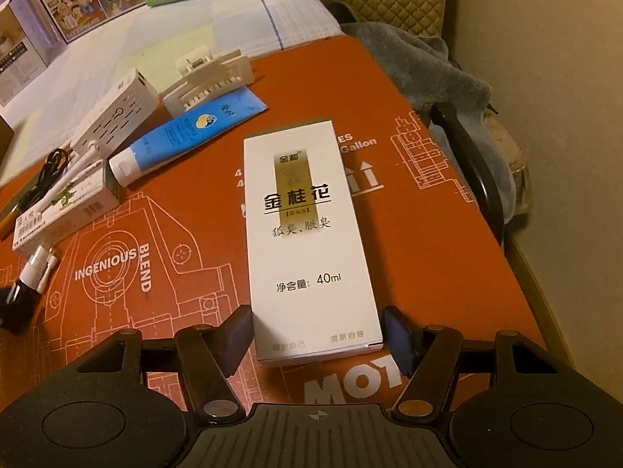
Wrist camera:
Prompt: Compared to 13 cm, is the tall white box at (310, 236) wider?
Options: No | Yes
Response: No

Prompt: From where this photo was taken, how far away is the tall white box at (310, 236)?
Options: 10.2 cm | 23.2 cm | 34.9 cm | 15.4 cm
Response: 15.4 cm

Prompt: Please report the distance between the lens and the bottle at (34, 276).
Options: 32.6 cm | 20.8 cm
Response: 20.8 cm

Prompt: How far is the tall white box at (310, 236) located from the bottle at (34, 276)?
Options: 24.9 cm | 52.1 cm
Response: 24.9 cm

